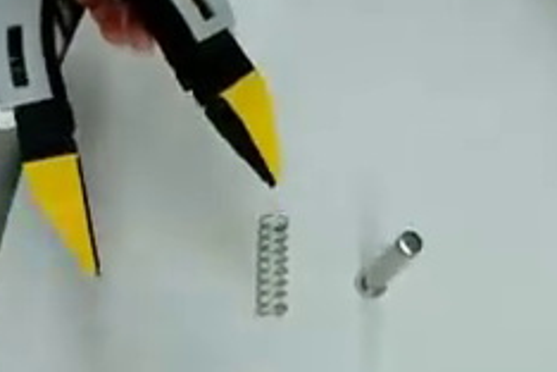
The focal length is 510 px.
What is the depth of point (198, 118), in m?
0.30
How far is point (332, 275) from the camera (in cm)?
26.5
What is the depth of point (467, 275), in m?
0.27
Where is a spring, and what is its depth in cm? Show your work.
Location: (270, 225)
Endpoints: (272, 215), (272, 315)
Span in the image = 315 − 215 = 100 px
Actual span ≈ 5.5 cm
Depth = focal length × actual span ÷ span in the image = 510 × 5.5 ÷ 100 = 28.1 cm
